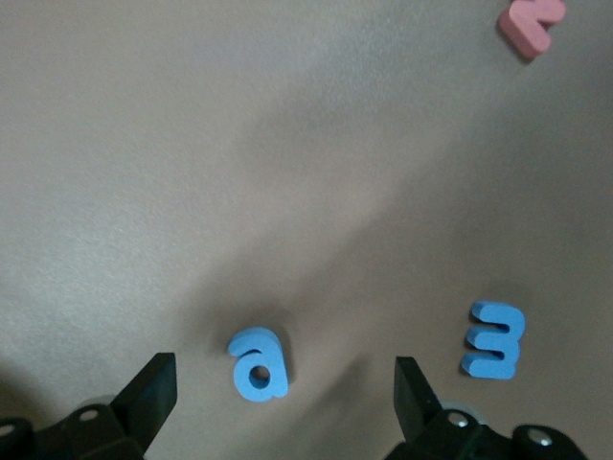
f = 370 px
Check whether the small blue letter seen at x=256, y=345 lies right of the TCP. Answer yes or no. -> No.
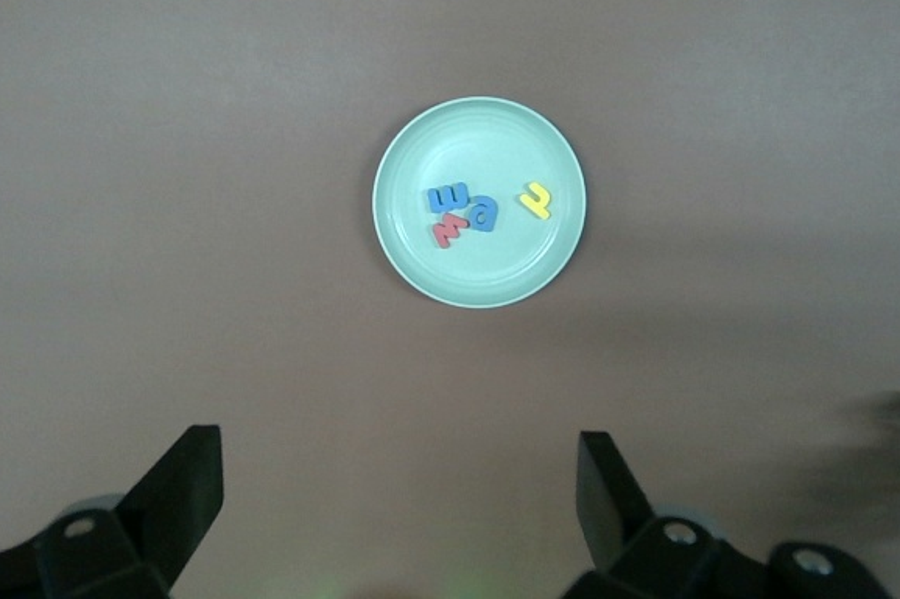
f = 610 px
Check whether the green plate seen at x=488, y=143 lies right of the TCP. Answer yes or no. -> Yes.
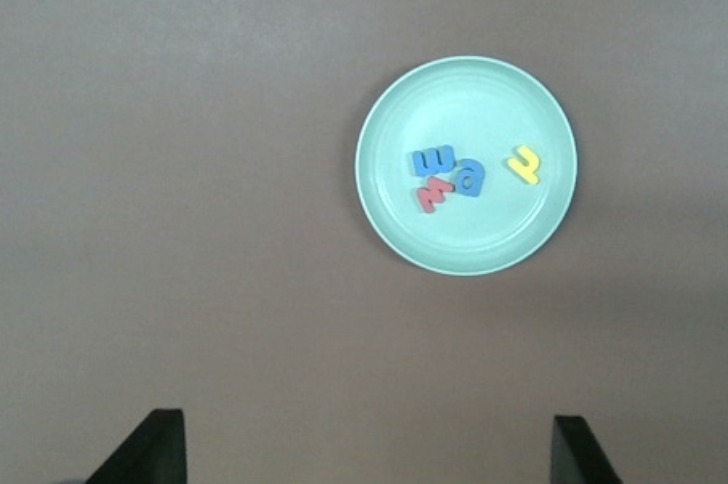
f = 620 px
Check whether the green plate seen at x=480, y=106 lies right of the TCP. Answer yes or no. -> Yes.
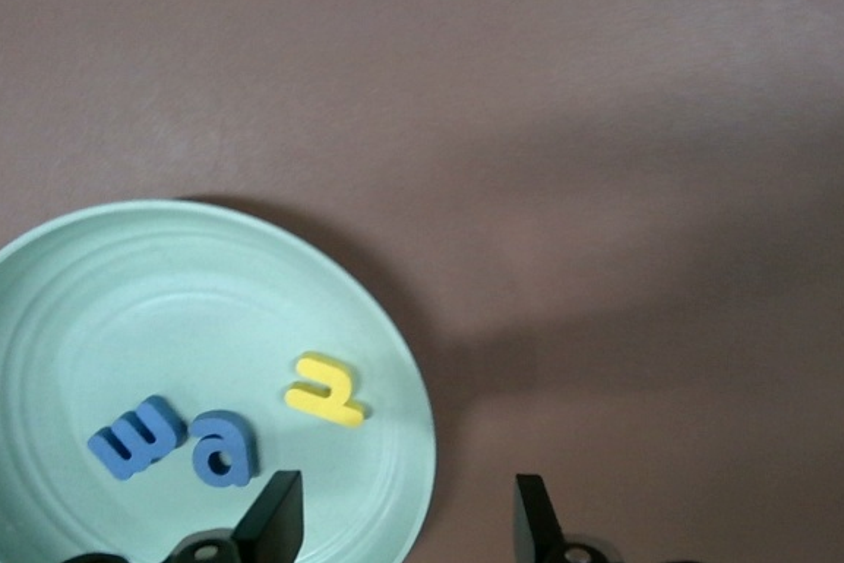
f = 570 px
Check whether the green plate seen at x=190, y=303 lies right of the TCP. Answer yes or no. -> No.
